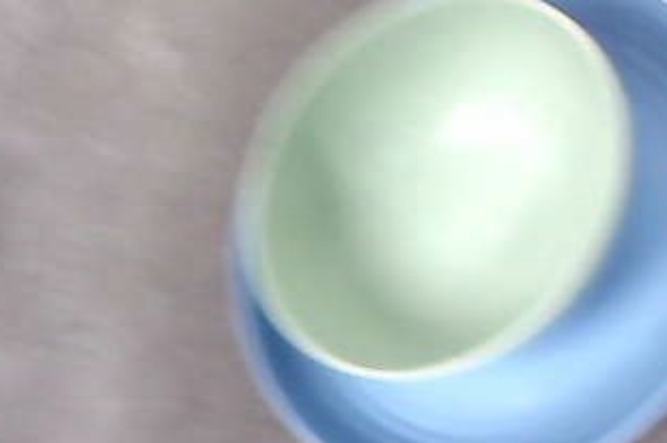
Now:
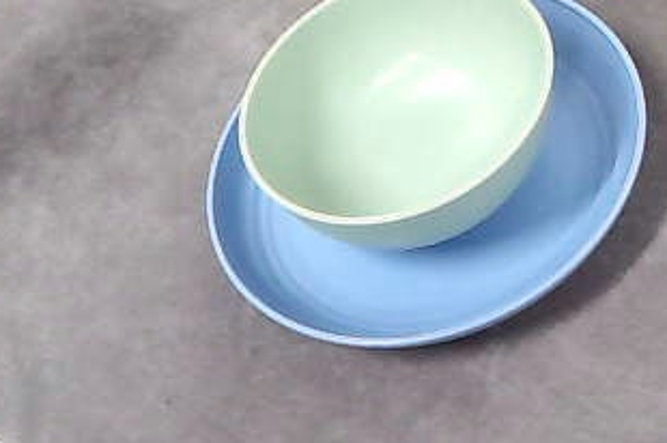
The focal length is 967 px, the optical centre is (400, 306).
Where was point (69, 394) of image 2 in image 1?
out of view
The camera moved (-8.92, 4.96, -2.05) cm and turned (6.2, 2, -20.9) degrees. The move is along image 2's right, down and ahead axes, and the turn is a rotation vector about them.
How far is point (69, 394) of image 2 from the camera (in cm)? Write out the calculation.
Same point in image 1: out of view, so can't triangulate
Depth by eye ≈ 44.1 cm
